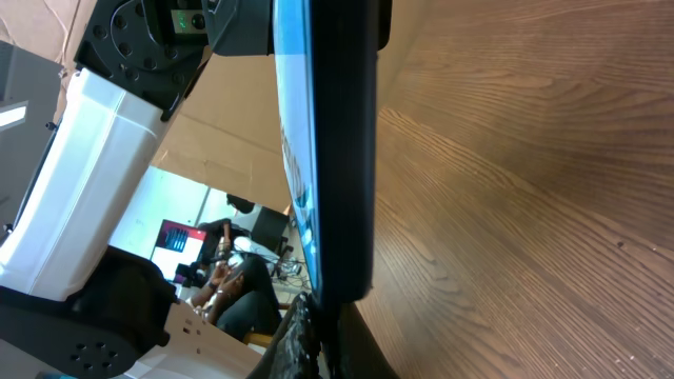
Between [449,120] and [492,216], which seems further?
[449,120]

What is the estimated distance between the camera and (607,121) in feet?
1.12

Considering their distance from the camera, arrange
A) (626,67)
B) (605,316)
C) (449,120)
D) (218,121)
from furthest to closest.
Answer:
(218,121)
(449,120)
(626,67)
(605,316)

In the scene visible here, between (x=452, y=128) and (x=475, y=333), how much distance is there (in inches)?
12.69

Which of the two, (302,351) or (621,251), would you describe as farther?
(621,251)

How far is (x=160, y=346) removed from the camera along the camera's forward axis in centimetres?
30.2

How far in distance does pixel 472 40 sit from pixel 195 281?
233.9cm

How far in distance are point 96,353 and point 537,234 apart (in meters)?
0.43

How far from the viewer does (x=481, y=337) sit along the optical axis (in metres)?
0.39

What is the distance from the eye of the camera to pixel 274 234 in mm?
3792

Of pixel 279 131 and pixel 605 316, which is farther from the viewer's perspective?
pixel 279 131

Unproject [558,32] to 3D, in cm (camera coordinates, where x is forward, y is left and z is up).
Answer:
(43.5, -28.9, 20.1)

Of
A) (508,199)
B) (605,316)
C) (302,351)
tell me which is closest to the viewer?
(302,351)

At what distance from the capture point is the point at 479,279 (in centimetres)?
42.0

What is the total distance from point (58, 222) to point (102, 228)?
26mm

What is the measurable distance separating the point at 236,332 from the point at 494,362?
1.55m

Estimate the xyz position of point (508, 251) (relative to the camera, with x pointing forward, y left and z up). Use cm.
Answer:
(39.8, -20.3, -7.4)

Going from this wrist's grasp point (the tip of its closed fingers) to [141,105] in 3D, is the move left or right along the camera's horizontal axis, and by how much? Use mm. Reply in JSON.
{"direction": "left", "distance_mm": 119}

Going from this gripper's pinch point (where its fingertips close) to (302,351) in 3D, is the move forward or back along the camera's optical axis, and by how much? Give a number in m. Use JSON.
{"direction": "back", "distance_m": 0.031}

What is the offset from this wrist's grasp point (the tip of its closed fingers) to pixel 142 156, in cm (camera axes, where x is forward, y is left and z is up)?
(13.3, 12.8, 5.6)

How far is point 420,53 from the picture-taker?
0.77 meters

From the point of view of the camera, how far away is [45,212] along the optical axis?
23.0 cm

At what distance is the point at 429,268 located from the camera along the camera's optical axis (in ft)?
1.67

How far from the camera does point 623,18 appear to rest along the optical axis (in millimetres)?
363

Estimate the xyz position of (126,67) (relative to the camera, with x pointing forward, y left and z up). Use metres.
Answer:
(0.196, 0.120, 0.070)

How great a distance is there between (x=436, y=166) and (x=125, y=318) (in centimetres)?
47.8

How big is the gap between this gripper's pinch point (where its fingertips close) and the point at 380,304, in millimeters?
527
